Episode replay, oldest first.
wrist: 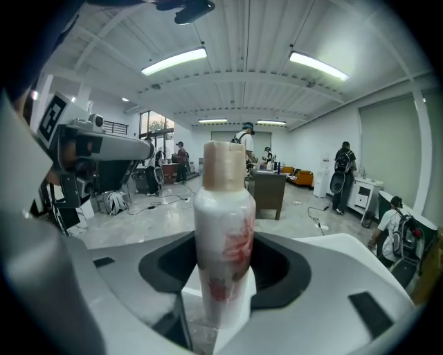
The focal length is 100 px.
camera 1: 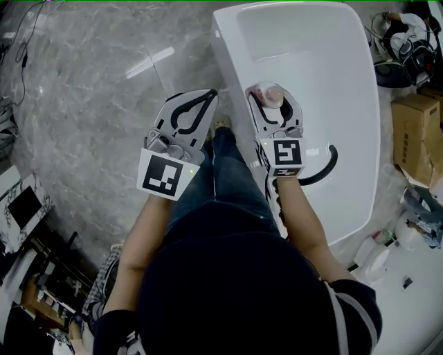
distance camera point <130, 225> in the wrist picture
About 1.22 m from the camera.
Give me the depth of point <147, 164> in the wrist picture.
Close to 2.32 m.
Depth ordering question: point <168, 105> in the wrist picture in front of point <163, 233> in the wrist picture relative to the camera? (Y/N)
N
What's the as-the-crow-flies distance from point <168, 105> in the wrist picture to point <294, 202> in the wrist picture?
About 4.89 m apart.
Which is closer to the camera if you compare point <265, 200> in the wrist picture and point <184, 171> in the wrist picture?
That's point <265, 200> in the wrist picture.
